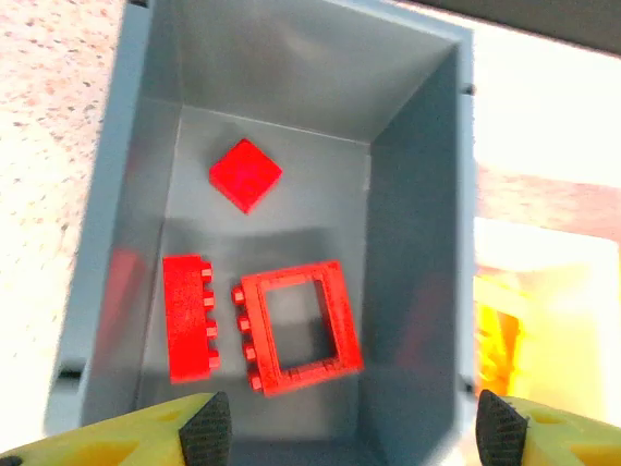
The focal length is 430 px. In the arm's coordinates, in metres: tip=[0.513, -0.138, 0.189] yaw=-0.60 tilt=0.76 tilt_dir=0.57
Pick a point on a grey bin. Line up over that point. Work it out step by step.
Grey bin: pixel (415, 272)
Spot straight below the gripper: (262, 379)
Offset right in the image ≈ 0.068 m
Offset up in the image ≈ 0.054 m
Image right, in the arm's axes = (cos(yaw), sin(yaw)) = (cos(-0.60), sin(-0.60)) = (0.825, -0.565)
Image up, in the arm's axes = (-sin(yaw), cos(yaw)) = (0.565, 0.825)
Move = offset right · image right + offset up · image up = 0.068 · (0.825, -0.565) + 0.054 · (0.565, 0.825) = (0.087, 0.006) m
Target = tip + move = (0.513, -0.138) + (0.087, 0.006) = (0.600, -0.132) m
Distance to move = √(0.087² + 0.006²) = 0.087 m
Lined up before the move (within 0.02 m)? 0.087 ≥ 0.02, so no
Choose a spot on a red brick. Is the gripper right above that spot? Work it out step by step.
Red brick: pixel (187, 316)
Spot straight below the gripper: (262, 379)
Offset right in the image ≈ -0.039 m
Offset up in the image ≈ 0.031 m
Image right, in the arm's axes = (cos(yaw), sin(yaw)) = (cos(-0.60), sin(-0.60)) = (0.825, -0.565)
Image up, in the arm's axes = (-sin(yaw), cos(yaw)) = (0.565, 0.825)
Move = offset right · image right + offset up · image up = -0.039 · (0.825, -0.565) + 0.031 · (0.565, 0.825) = (-0.015, 0.048) m
Target = tip + move = (0.513, -0.138) + (-0.015, 0.048) = (0.498, -0.090) m
Distance to move = √((-0.015)² + 0.048²) = 0.050 m
Lined up (within 0.02 m)? 0.050 ≥ 0.02, so no
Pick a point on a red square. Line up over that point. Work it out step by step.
Red square: pixel (245, 173)
Spot straight below the gripper: (262, 379)
Offset right in the image ≈ -0.014 m
Offset up in the image ≈ 0.120 m
Image right, in the arm's axes = (cos(yaw), sin(yaw)) = (cos(-0.60), sin(-0.60)) = (0.825, -0.565)
Image up, in the arm's axes = (-sin(yaw), cos(yaw)) = (0.565, 0.825)
Move = offset right · image right + offset up · image up = -0.014 · (0.825, -0.565) + 0.120 · (0.565, 0.825) = (0.056, 0.107) m
Target = tip + move = (0.513, -0.138) + (0.056, 0.107) = (0.569, -0.031) m
Distance to move = √(0.056² + 0.107²) = 0.121 m
Lined up before the move (within 0.02 m)? 0.121 ≥ 0.02, so no
